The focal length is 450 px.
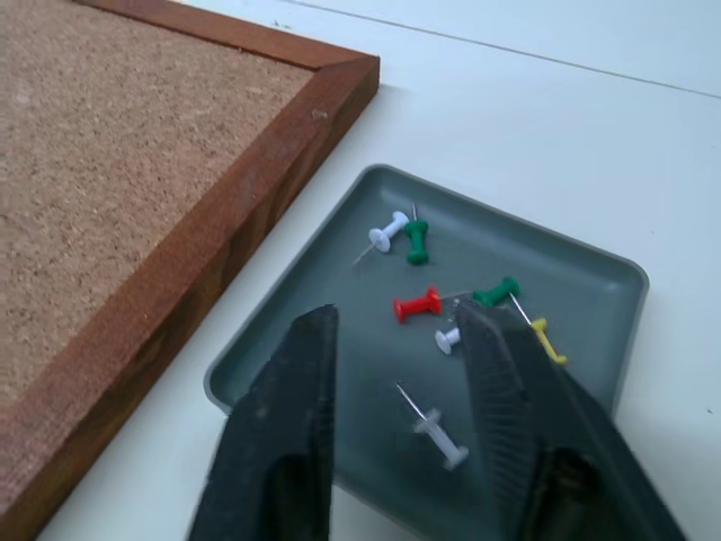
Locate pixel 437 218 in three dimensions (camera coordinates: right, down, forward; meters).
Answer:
(0.029, -0.019, 0.158)

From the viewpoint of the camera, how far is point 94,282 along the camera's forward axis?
0.12 meters

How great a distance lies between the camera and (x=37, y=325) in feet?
0.38

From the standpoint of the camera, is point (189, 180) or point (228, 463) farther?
point (189, 180)

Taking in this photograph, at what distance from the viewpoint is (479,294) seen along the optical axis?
5.51 inches

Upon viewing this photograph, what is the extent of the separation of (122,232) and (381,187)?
84mm

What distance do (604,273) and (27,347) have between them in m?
0.17

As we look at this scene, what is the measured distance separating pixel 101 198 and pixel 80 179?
1.3 cm

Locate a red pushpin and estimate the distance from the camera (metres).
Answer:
(419,307), 0.138 metres

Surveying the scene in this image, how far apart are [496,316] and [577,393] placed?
0.070 ft

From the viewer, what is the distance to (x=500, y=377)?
72mm

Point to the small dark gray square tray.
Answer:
(586, 304)

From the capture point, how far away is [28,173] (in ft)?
0.48

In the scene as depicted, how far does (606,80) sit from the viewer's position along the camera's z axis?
0.21 metres

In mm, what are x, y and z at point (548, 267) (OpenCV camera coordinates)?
(65, -2, 149)

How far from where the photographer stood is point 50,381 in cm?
10.8

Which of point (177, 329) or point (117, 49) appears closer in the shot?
point (177, 329)

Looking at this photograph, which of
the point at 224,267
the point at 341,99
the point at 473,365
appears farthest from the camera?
the point at 341,99

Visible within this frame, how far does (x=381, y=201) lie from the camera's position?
0.15 meters
